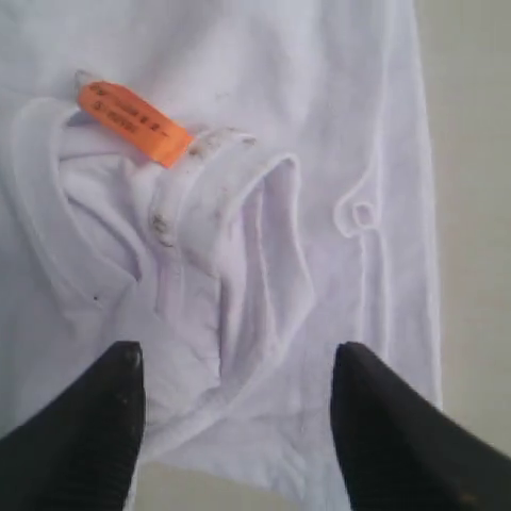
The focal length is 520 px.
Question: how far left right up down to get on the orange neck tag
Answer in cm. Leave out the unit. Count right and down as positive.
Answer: -4.3, -4.8

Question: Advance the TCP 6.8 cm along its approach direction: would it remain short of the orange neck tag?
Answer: yes

